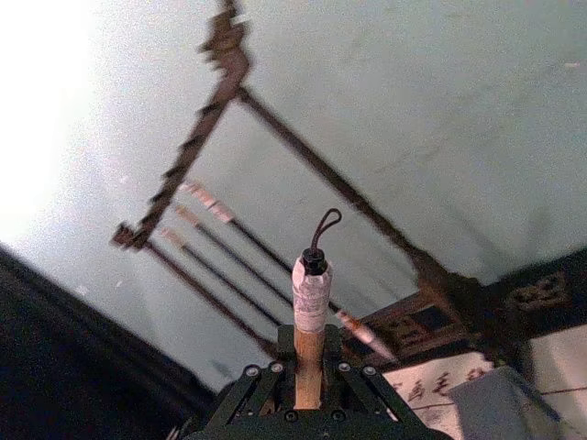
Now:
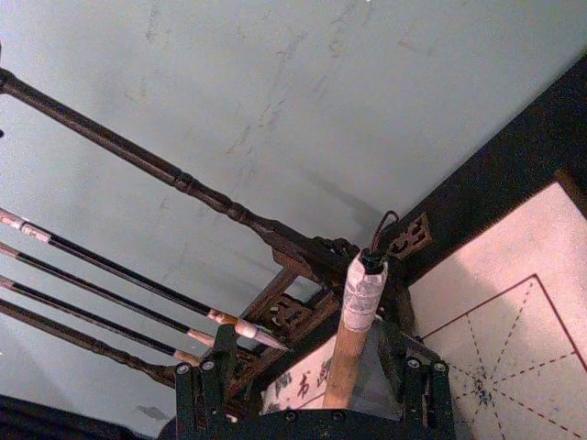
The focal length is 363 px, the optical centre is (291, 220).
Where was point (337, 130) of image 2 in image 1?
[493, 175]
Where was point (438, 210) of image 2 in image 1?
[579, 273]
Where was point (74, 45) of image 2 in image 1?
[276, 58]
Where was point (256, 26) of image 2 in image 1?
[447, 70]
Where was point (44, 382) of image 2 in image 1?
[143, 317]
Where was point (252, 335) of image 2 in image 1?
[369, 340]
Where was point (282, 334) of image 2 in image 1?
[392, 345]
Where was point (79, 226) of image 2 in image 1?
[221, 201]
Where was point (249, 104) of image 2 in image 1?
[415, 135]
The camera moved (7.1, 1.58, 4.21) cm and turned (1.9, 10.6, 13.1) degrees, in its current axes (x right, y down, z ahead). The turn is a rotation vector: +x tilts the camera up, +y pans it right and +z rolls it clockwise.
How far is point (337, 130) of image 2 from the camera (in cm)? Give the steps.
In image 1: (493, 175)
Lens distortion: small
Corrected for the turn = (493, 175) rotated by (-1.9, -10.6, -13.1) degrees = (400, 156)
Shift in x = 400 - 337 = 63 px
Pixels from centre = 400 - 291 = 109 px
Depth = (focal length * move right - pixels from centre * move ahead) / shift = (363 * 7.1 - 109 * 4.21) / 63 = (2577.3 - 458.89) / 63 = 2118.41 / 63 = 33.6 cm
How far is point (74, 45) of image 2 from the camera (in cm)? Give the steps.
In image 1: (276, 58)
Lens distortion: small
Corrected for the turn = (276, 58) rotated by (-1.9, -10.6, -13.1) degrees = (172, 82)
Shift in x = 172 - 74 = 98 px
Pixels from centre = 172 - 291 = -119 px
Depth = (focal length * move right - pixels from centre * move ahead) / shift = (363 * 7.1 - (-119) * 4.21) / 98 = (2577.3 - (-500.99)) / 98 = 3078.29 / 98 = 31.4 cm
